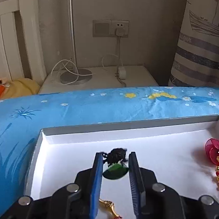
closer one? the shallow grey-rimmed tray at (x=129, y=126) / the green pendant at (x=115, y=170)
the green pendant
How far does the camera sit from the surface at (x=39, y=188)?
around 161 millimeters
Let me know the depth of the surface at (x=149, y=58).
around 835 millimeters
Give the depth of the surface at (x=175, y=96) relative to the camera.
around 332 millimeters
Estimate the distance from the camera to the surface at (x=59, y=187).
around 169 millimeters
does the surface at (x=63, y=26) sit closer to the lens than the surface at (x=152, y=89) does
no
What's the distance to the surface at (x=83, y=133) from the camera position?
around 220 millimeters
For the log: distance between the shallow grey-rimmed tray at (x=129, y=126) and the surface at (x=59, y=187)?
around 126 millimeters
